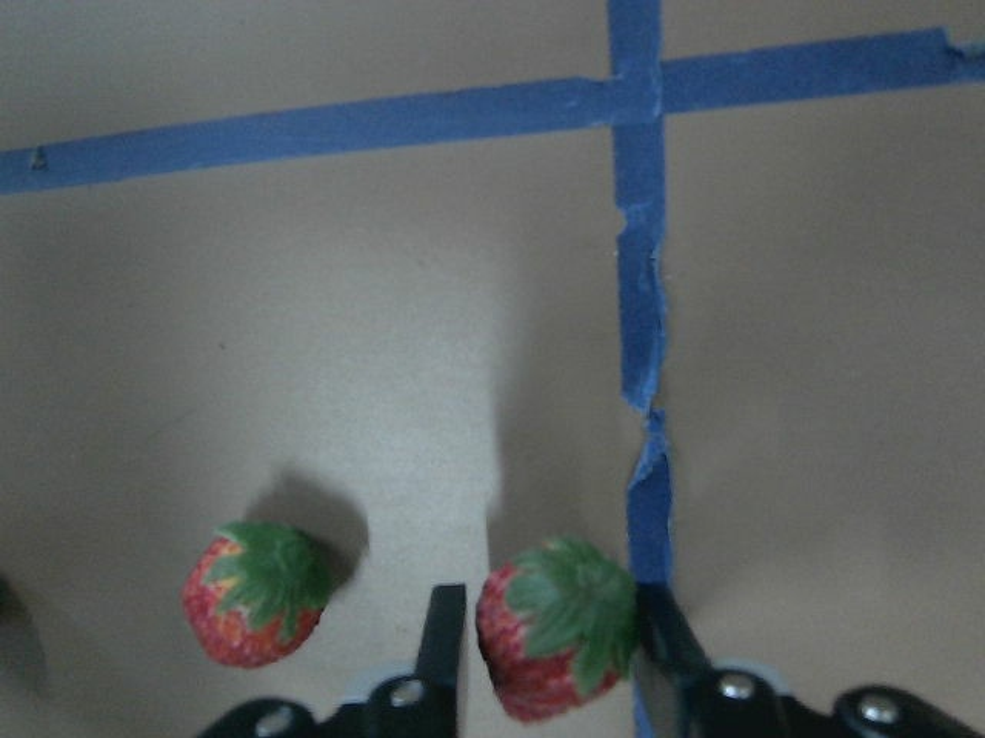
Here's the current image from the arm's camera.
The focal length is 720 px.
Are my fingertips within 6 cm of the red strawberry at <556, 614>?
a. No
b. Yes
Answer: b
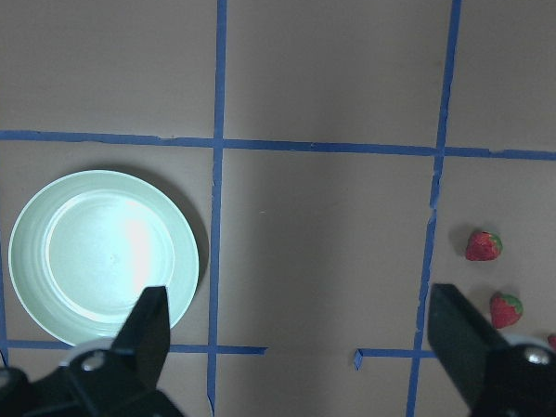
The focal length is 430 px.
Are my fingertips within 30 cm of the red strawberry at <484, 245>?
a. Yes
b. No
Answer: b
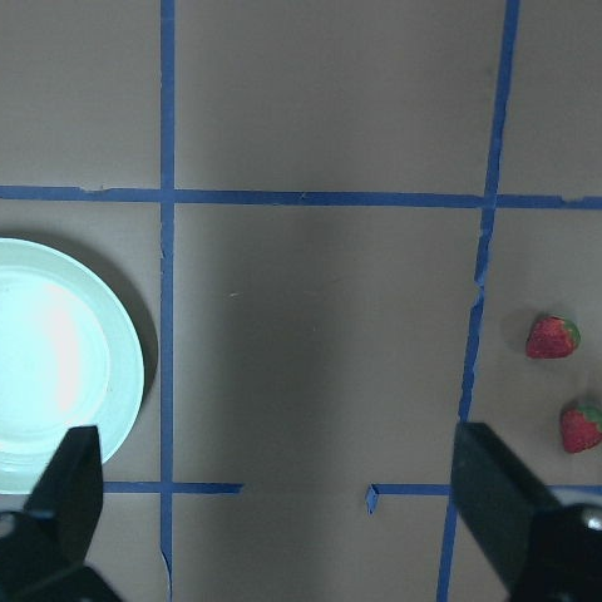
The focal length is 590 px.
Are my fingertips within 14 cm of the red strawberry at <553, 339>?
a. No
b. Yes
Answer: a
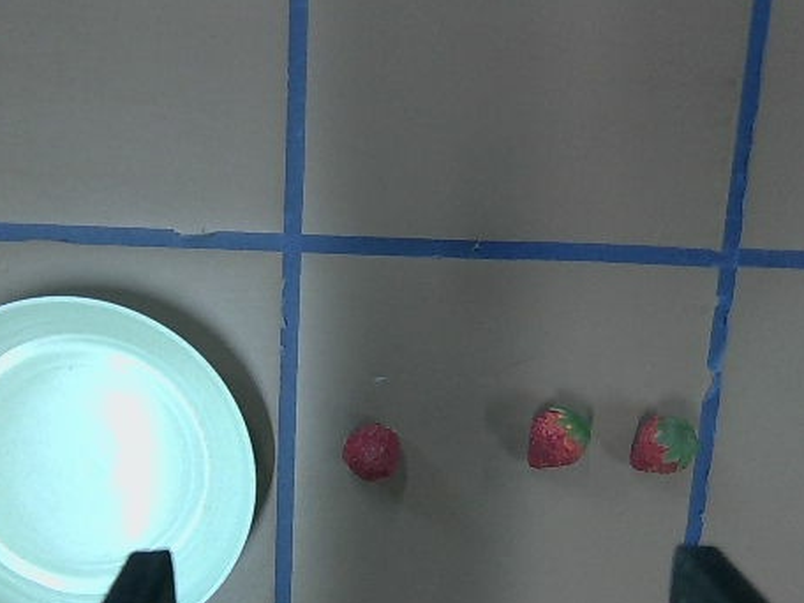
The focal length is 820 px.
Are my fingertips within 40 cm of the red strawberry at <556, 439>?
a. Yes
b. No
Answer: a
